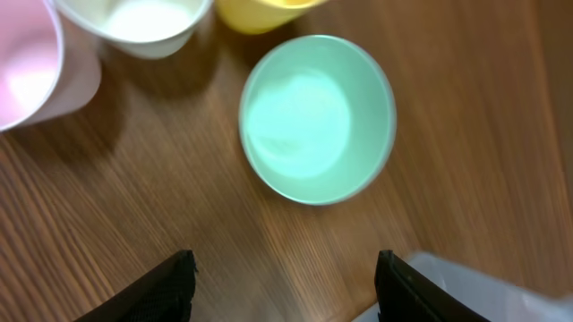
How far across, left or right, is the pink cup near (56, 77) from the jaws?
A: left by 9 centimeters
B: right by 9 centimeters
Answer: A
How far across, left or right, is the green bowl near (317, 117) from the jaws?
A: right by 3 centimeters
B: left by 3 centimeters
Answer: A
How big a vertical shift, in the gripper's own frame, aims the gripper at the pink cup near (56, 77)?
A: up by 5 centimeters
B: down by 5 centimeters
Answer: A
what's the forward distance to the green bowl near (317, 117) from the fingertips along the approach axis
A: 37 centimeters
B: 18 centimeters
C: 76 centimeters
Answer: B
Distance the end effector must still advance to draw level with the pink cup near (56, 77)?
A: 5 centimeters
B: 3 centimeters
Answer: A
